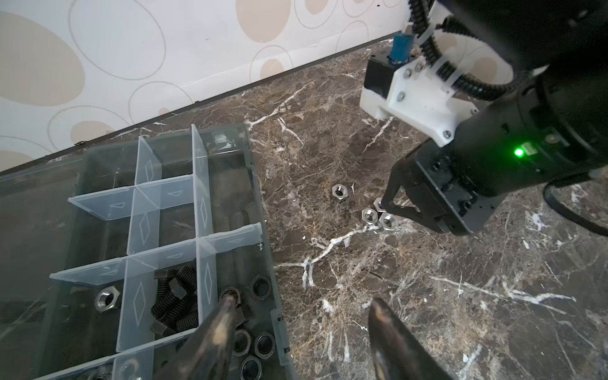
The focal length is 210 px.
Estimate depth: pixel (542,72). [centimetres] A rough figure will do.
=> roughly 11 cm
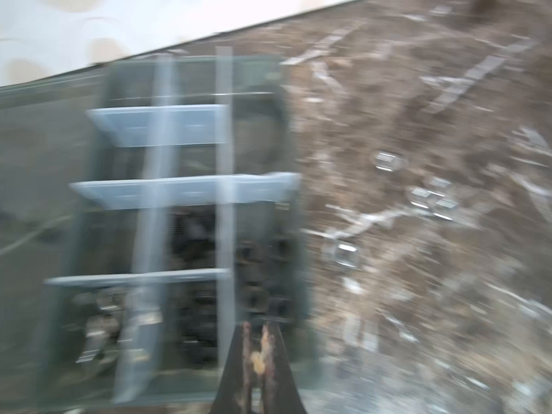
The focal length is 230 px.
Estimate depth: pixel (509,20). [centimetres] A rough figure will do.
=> roughly 39 cm
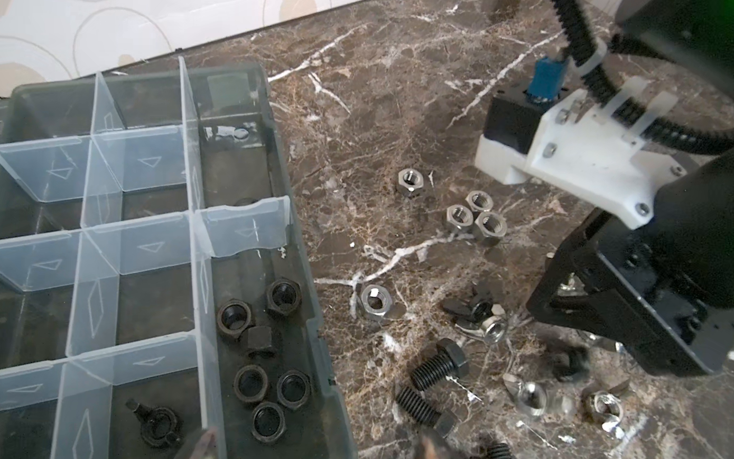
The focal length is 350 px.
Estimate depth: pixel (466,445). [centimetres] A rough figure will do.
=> roughly 22 cm
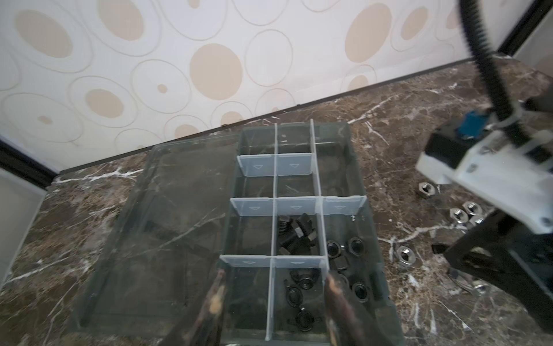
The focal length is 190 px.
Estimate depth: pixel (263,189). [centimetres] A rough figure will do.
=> roughly 34 cm
